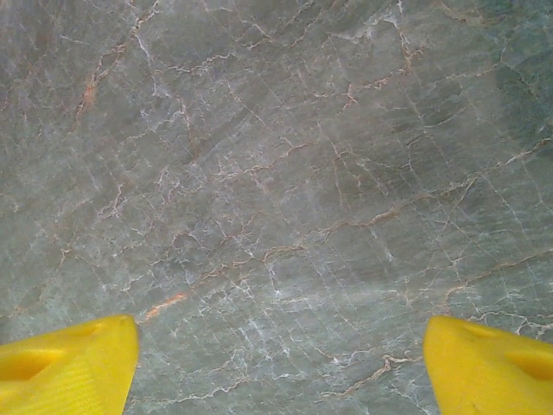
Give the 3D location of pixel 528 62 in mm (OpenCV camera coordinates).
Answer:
(108, -62, 146)

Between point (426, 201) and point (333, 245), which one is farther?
point (333, 245)

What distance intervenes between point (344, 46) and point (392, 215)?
9.3 cm

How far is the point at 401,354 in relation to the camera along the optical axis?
20.5cm

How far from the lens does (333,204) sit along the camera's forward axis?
19.7 cm

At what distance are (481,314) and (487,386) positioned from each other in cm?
13.4

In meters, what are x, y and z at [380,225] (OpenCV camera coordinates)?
(0.057, 0.012, 0.190)

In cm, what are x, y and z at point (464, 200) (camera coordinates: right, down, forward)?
(9.3, -0.2, 17.0)

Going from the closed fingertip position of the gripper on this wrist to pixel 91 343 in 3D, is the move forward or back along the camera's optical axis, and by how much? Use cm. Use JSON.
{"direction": "back", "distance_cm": 2.1}

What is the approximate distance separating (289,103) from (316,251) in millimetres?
90

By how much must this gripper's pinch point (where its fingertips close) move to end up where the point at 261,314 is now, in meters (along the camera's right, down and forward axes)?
(-0.014, 0.042, 0.145)

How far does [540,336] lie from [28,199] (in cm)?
39.7

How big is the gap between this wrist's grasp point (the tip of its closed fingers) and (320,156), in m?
0.120

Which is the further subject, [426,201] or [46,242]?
[46,242]

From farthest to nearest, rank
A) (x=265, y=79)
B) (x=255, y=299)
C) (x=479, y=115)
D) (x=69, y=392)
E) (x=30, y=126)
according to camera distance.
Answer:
(x=30, y=126) → (x=255, y=299) → (x=265, y=79) → (x=479, y=115) → (x=69, y=392)

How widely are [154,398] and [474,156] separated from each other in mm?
329

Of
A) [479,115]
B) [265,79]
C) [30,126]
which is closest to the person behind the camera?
[479,115]

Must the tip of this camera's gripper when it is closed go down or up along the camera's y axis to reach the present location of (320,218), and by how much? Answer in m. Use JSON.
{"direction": "up", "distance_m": 0.027}

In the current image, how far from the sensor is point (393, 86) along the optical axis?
169 millimetres

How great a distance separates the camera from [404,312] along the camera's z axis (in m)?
0.197

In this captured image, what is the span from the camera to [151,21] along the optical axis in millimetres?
212

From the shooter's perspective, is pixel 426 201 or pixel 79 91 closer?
pixel 426 201

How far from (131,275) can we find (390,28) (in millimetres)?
256

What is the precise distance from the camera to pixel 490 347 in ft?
0.235

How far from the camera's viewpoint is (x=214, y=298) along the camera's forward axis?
0.824 ft

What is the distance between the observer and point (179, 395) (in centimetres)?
29.6

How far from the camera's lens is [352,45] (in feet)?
0.563
